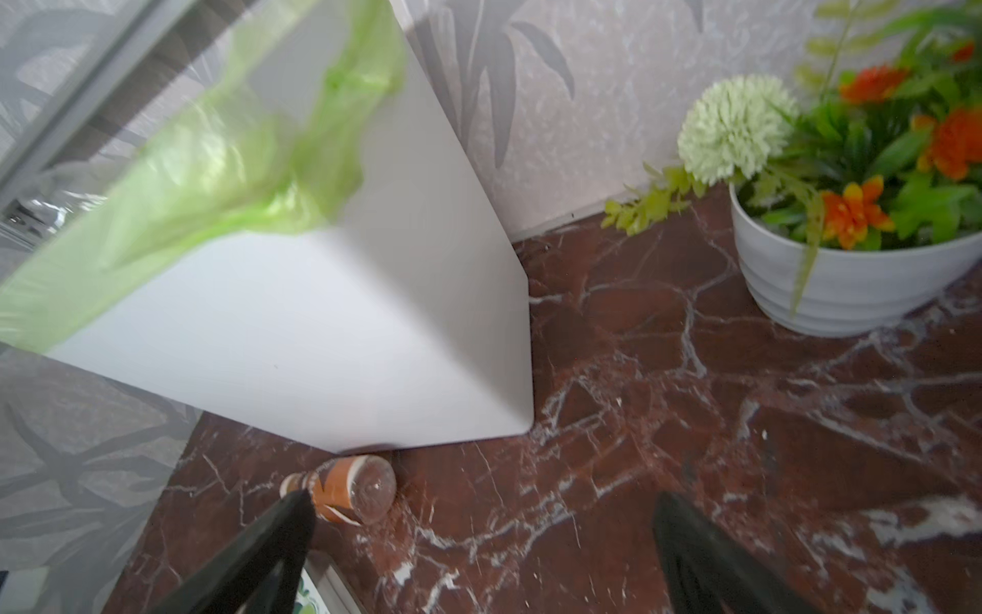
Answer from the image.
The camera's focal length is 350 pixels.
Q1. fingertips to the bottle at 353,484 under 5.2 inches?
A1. No

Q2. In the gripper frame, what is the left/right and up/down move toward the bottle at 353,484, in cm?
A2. Left: 11.6 centimetres; down: 19.9 centimetres

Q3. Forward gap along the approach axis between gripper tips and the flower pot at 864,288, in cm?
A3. 11.7 centimetres

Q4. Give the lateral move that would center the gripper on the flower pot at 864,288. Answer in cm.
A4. Right: 22.3 centimetres

